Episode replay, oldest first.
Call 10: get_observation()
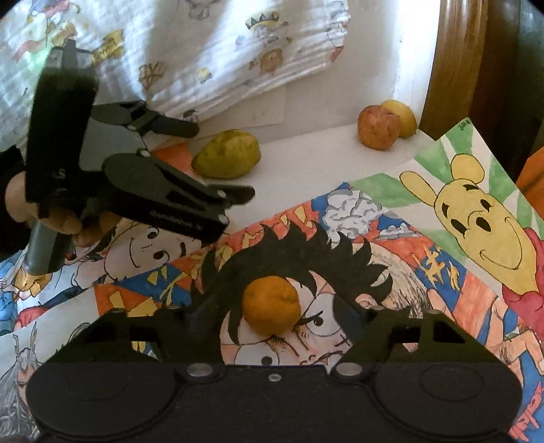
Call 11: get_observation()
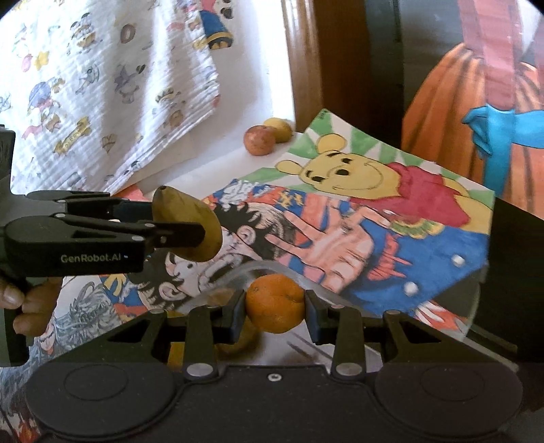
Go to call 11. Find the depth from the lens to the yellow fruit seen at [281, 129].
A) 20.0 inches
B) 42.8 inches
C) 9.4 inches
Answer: A)
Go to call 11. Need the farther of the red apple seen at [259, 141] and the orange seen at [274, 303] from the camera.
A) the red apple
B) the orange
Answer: A)
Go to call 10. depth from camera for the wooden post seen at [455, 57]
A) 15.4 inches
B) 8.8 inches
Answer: B)
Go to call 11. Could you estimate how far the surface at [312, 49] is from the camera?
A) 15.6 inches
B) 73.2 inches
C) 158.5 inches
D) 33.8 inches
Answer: A)
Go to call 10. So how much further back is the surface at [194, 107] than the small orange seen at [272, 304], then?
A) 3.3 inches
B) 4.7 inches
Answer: A)
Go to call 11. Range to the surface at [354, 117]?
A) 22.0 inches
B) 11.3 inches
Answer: A)
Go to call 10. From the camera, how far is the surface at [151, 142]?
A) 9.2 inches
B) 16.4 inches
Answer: A)
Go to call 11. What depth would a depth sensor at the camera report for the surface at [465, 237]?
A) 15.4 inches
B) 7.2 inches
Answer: B)
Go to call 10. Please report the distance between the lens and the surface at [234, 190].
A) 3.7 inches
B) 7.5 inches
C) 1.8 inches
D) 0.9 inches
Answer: B)
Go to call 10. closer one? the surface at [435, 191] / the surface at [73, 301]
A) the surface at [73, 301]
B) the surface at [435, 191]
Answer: A)
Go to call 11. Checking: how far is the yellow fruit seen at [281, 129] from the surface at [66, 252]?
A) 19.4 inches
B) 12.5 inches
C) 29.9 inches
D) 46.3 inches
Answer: A)
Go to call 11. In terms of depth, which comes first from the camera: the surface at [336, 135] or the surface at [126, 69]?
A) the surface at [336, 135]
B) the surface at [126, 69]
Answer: B)
